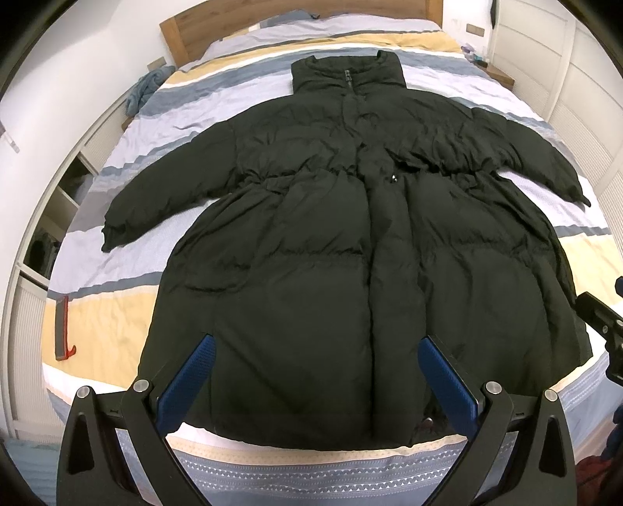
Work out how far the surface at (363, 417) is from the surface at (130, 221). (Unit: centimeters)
About 46.4 cm
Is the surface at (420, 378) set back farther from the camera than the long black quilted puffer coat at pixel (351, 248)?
No
